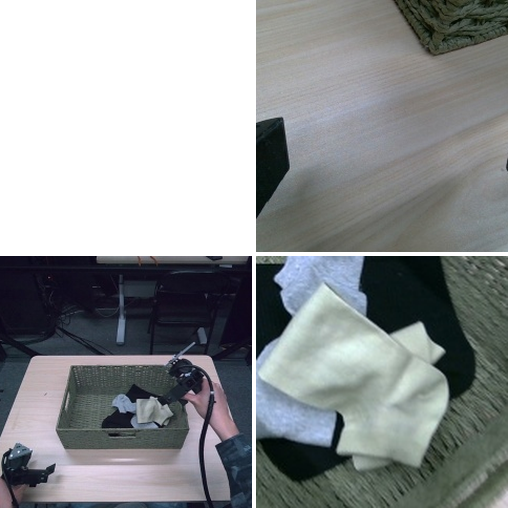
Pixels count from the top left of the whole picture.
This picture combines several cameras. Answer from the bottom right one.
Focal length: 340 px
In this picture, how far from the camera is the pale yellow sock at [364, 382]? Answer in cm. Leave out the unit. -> 22.7
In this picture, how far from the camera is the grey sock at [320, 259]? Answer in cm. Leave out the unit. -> 27.5
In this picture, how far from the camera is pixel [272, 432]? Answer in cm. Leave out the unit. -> 24.3
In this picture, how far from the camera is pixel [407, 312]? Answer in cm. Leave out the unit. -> 28.8
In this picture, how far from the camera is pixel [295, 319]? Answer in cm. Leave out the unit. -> 21.3
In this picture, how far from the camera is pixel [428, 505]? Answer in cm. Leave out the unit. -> 20.4
